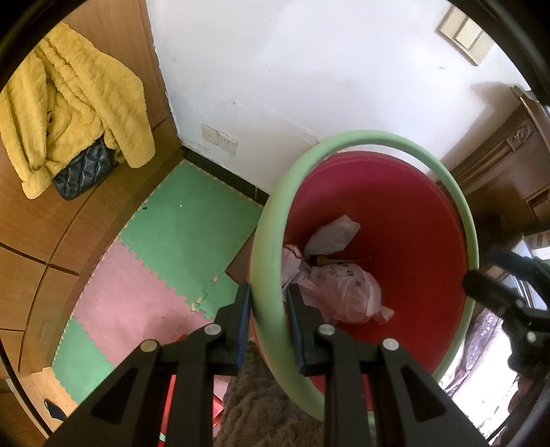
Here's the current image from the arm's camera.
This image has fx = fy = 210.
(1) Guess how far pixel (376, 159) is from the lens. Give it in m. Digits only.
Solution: 0.189
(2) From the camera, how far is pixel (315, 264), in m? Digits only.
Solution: 0.372
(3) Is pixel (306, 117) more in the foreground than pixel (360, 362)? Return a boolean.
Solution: false
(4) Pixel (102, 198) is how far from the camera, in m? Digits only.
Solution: 0.647
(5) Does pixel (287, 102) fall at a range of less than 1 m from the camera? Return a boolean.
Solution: true
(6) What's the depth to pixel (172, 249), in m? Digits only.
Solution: 0.900
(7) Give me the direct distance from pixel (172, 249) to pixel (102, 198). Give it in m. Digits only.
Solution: 0.401
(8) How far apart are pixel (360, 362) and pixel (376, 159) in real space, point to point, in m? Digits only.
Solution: 0.194
